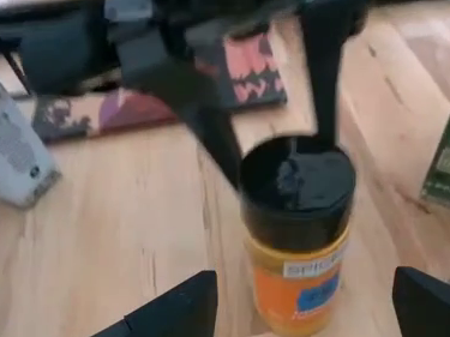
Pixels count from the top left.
Find the depth of the black lid at (298, 170). Give it in cm. Tell me briefly.
Answer:
Around 14.9 cm.
For a two-finger grasp, how wide is the black lid at (298, 170)? Give it in cm. Tell me briefly.
Answer:
Around 4.1 cm, I'd say.
